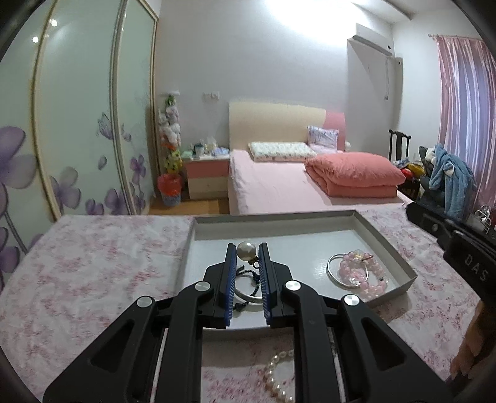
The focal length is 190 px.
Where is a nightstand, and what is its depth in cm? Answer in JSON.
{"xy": [207, 174], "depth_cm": 191.4}
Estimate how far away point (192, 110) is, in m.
1.902
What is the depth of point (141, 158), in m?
1.638
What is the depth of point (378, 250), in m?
0.274
